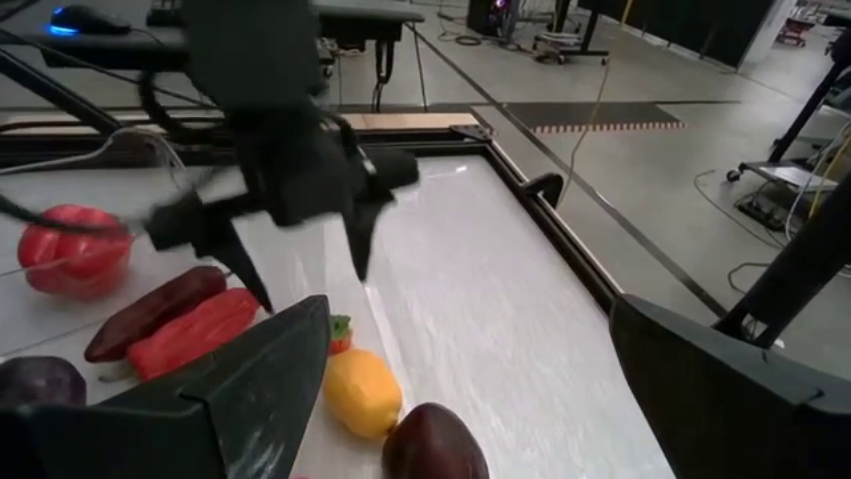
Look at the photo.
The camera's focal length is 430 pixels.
After going 12 cm forward, am I still short of the tomato at (x=81, y=278)? Format: JSON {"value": true}
In this wrist-cam shot, is the tomato at (x=81, y=278) on the left or the right side of the fingers? Format: JSON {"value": "left"}
